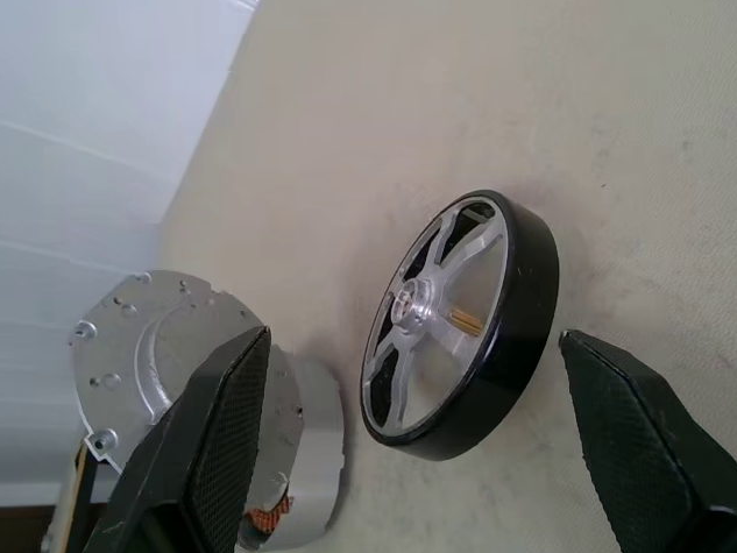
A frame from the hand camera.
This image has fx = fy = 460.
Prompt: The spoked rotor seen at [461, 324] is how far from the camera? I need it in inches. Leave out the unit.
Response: 5.1

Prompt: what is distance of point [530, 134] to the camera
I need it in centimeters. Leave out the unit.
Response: 15.2

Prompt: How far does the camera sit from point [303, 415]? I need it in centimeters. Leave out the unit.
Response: 18.3

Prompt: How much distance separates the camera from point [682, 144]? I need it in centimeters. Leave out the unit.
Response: 11.3

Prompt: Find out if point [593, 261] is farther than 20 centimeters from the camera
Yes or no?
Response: No

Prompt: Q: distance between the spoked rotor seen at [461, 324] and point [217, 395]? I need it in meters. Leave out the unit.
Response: 0.075

